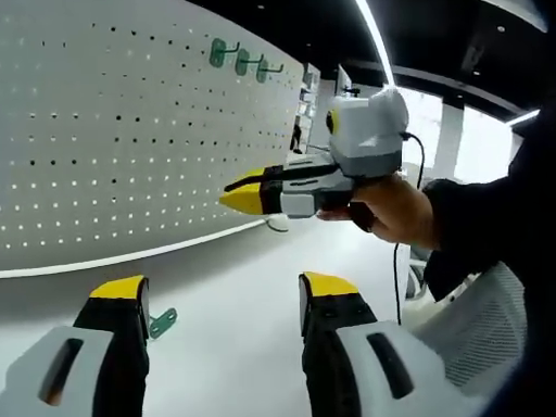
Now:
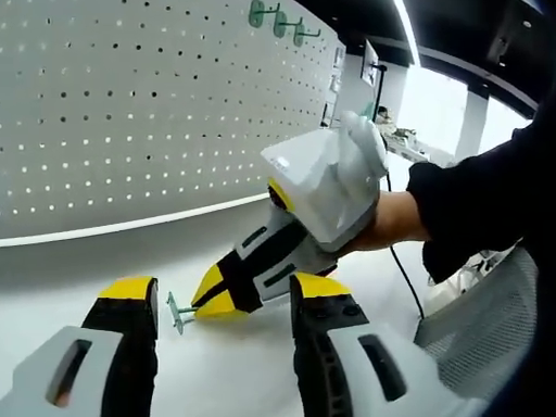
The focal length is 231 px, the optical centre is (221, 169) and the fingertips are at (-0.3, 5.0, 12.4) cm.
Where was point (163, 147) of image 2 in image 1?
[132, 190]
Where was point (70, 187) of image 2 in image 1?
[41, 226]
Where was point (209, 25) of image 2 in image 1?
[168, 68]
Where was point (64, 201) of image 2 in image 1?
[38, 238]
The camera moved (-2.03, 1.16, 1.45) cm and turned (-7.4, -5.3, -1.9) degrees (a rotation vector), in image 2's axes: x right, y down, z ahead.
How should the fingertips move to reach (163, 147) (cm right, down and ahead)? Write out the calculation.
In image 1: (132, 190)
Lens distortion: small
With the camera's turn undone = (132, 190) rotated by (7.4, 5.3, 1.9) degrees = (156, 157)
Shift in y = 157 − 147 = 10 px
Pixels from centre = 157 − 169 = -12 px
Depth = (focal length × move down − pixels from centre × move ahead) / shift = (231 × 1.16 − (-12) × 1.45) / 10 = (267.96 − (-17.4)) / 10 = 285.36 / 10 = 28.5 cm
Right of the camera ≈ -7.4 cm
Down from the camera ≈ -2.9 cm
Offset = (right, down, depth) − fingertips = (-7.4, -2.9, 28.5) − (-0.3, 5.0, 12.4) = (-7.1, -7.9, 16.1) cm
Between the fingers? no
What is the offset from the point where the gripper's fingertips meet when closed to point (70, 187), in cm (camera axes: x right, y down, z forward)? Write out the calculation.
In image 1: (41, 226)
Lens distortion: too large to triangulate
Estimated depth ≈ 22.4 cm
Right of the camera ≈ -17.4 cm
Down from the camera ≈ 2.0 cm
Offset = (right, down, depth) − fingertips = (-17.4, 2.0, 22.4) − (-0.3, 5.0, 12.4) = (-17.1, -3.0, 10.0) cm
Between the fingers? no
